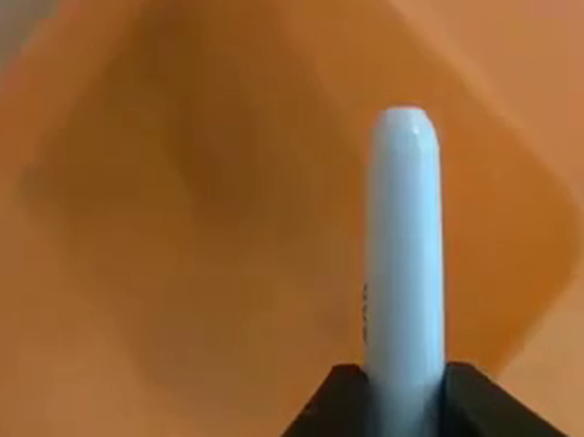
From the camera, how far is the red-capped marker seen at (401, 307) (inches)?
3.9
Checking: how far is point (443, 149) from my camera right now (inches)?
6.1
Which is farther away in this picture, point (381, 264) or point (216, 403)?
point (216, 403)
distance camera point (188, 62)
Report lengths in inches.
5.5
